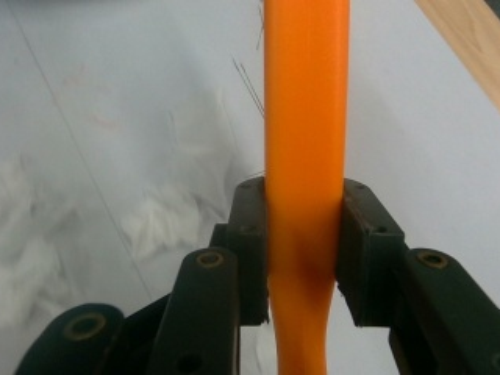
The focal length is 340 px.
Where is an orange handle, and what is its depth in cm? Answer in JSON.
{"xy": [305, 42], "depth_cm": 8.2}
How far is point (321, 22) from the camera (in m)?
0.081
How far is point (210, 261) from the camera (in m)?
0.074
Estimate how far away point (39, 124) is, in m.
0.216
